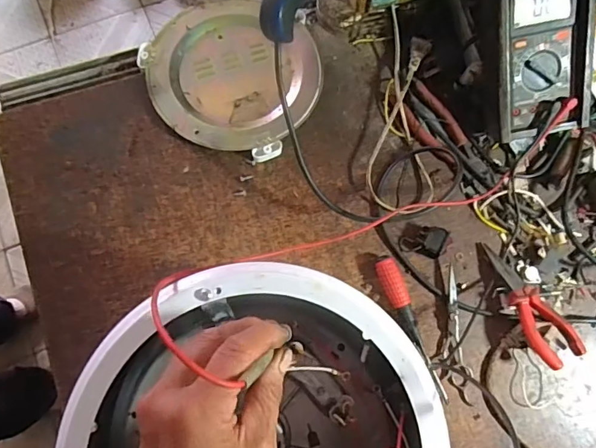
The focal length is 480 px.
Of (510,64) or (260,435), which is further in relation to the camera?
(510,64)

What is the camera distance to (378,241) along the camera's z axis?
1.781 feet

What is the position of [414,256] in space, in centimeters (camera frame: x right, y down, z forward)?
(13.1, 3.7, 54.0)

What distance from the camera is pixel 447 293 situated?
0.530 metres

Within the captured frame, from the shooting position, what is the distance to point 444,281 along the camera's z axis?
536 mm

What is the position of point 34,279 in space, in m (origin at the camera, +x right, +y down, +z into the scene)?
(-0.274, 0.058, 0.496)

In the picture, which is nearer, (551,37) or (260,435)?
(260,435)

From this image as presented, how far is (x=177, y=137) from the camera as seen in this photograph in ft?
1.787

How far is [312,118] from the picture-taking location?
571 mm

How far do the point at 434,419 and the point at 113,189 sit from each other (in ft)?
1.319

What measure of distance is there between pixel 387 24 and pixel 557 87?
0.210 meters

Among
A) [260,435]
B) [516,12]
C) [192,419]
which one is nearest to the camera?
[192,419]

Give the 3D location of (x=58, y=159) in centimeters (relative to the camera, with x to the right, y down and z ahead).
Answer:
(-26.6, -7.1, 52.8)

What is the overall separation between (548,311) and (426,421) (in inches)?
10.69

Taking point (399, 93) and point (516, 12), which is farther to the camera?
point (399, 93)

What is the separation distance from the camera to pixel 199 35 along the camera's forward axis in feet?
1.910

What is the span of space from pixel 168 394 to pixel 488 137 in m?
0.479

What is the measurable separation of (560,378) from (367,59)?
431mm

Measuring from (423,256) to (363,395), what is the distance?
216 millimetres

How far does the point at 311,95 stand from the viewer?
56.7cm

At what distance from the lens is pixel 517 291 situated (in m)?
0.517

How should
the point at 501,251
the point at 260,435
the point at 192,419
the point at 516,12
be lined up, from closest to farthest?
the point at 192,419, the point at 260,435, the point at 516,12, the point at 501,251

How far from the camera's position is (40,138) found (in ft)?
1.737
